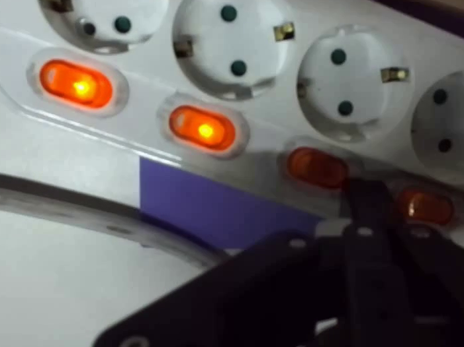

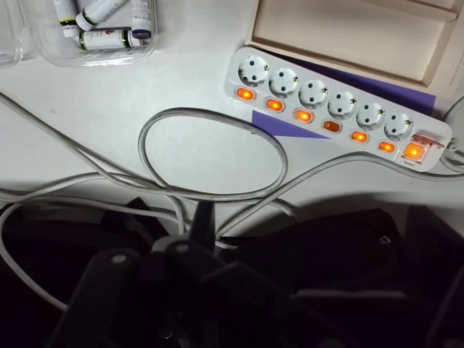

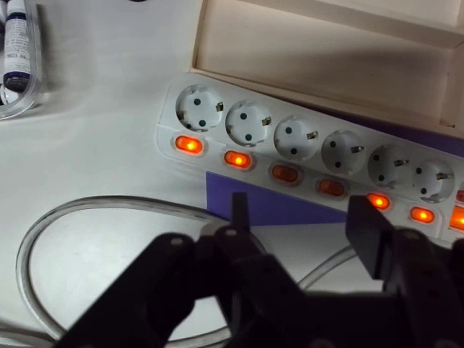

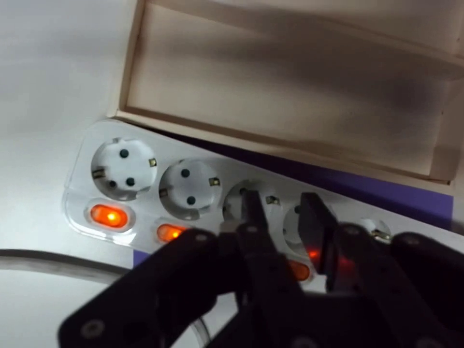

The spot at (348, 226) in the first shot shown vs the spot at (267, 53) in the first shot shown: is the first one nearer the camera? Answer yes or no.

yes

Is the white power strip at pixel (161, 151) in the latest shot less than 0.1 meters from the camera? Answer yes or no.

no

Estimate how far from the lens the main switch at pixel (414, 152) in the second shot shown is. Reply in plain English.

That's 0.485 meters.

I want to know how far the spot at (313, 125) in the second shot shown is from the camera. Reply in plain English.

Looks like 0.479 meters.

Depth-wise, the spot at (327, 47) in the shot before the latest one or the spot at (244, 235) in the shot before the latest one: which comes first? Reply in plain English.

Closer: the spot at (244, 235) in the shot before the latest one

